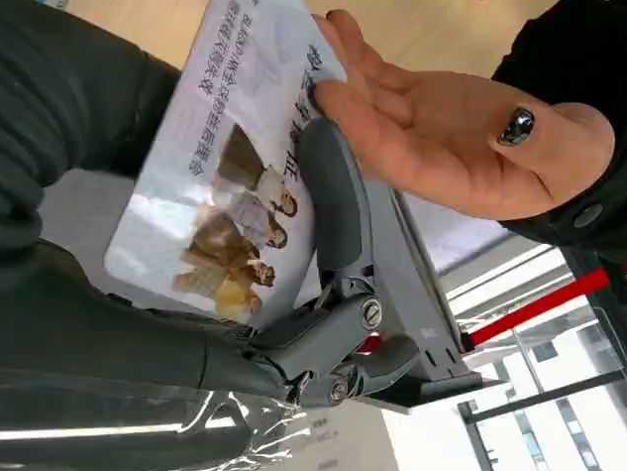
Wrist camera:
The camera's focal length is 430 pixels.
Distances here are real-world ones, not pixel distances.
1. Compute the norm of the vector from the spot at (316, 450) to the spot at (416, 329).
2.65 m
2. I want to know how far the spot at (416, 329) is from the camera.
1.19 m
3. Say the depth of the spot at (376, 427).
3.00 m
